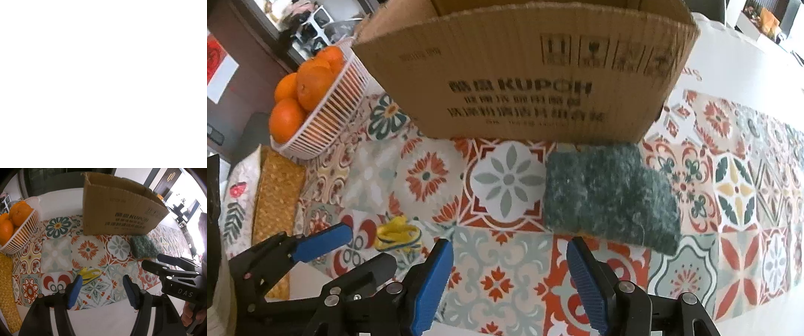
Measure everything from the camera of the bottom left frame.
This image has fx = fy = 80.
Depth check: which is nearer the camera, point x=46, y=256 or point x=141, y=231? Use a full sentence.
Answer:
Of point x=141, y=231 and point x=46, y=256, the one nearer the lens is point x=46, y=256.
Point x=96, y=231 further away than the box located at x=116, y=210? Return a boolean.
Answer:
True
How far from the camera would you say point x=87, y=195 is, in millimeters? Use a full sentence.
Answer:
The image puts point x=87, y=195 at a depth of 104 mm.
Let me know the depth of point x=117, y=304. Use millimeters. Use a full sentence.
Answer:
The depth at point x=117, y=304 is 174 mm.
Of the two, point x=78, y=197 and point x=93, y=220, which is closest to the camera? Use a full sentence.
Answer:
Comparing how far point x=78, y=197 and point x=93, y=220 are from the camera, the nearer is point x=93, y=220.
Checking: how far is point x=78, y=197 from the box located at x=116, y=210, in millimeters? Use a full sentence.
Answer:
distance from point x=78, y=197 to the box located at x=116, y=210 is roughly 277 mm
